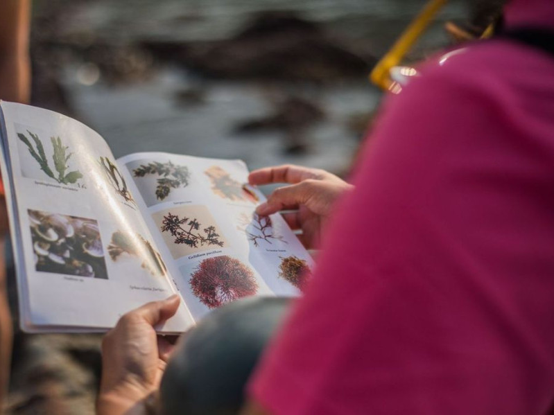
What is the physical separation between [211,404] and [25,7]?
129 cm

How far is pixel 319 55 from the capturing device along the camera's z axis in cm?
526

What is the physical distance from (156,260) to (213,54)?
457 centimetres

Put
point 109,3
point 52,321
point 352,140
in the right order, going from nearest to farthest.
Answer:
point 52,321 < point 352,140 < point 109,3

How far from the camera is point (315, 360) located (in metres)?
0.45

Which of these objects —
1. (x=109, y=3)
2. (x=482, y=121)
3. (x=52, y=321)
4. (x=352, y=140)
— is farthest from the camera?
(x=109, y=3)

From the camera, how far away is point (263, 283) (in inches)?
41.9

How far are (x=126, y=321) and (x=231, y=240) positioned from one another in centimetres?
33

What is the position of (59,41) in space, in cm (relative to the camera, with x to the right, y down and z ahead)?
(-217, -167, 596)

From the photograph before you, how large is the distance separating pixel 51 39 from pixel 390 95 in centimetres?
584

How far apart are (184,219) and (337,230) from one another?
72cm

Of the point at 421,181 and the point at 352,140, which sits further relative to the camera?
the point at 352,140

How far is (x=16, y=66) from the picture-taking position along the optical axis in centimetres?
145

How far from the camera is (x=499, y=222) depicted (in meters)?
0.42

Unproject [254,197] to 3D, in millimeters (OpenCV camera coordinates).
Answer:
(-51, -21, 1320)

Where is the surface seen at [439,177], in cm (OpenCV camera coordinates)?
(11, -2, 43)

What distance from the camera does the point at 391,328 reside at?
1.42 ft

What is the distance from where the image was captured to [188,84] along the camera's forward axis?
4995 millimetres

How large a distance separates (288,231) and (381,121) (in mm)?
762

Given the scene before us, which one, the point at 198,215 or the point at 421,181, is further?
the point at 198,215

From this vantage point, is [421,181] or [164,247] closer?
[421,181]

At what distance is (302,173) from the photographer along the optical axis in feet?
4.33

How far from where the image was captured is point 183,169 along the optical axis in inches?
50.2
